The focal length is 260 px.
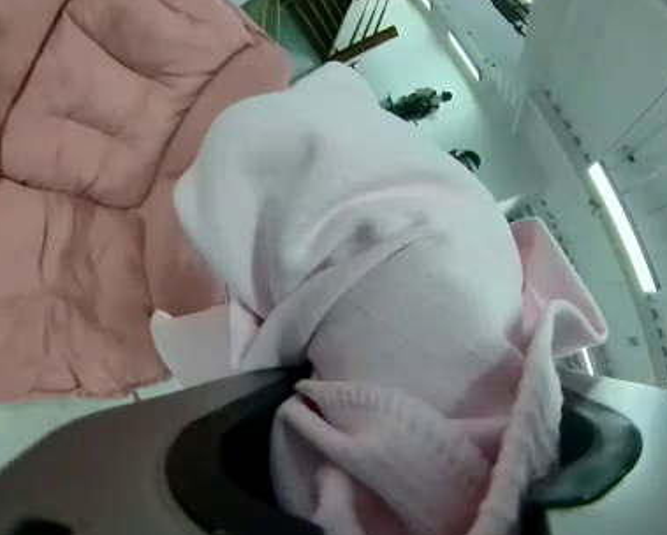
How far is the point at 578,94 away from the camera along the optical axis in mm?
1426

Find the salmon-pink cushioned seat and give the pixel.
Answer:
(23, 173)

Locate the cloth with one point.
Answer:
(372, 312)

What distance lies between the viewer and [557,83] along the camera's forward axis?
164.8 cm

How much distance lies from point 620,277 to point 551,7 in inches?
113.50

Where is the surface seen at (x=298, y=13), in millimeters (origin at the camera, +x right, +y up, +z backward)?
(-649, 3077, -2513)

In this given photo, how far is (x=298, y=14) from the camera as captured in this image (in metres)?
2.530

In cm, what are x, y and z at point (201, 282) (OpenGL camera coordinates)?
(-25.6, -3.2, -52.1)

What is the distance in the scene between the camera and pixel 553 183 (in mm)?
2669

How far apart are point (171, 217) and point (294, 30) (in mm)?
3523

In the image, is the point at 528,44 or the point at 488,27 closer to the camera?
the point at 528,44

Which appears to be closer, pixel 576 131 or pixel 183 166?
pixel 183 166

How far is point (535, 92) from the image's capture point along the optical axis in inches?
77.40

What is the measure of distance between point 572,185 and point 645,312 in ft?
5.542

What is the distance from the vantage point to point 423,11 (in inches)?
130.65

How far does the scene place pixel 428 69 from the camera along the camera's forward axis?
3402 mm

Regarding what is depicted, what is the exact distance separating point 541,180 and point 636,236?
7.077ft

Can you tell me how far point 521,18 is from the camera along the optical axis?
2.006 m

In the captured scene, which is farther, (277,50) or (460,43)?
(460,43)
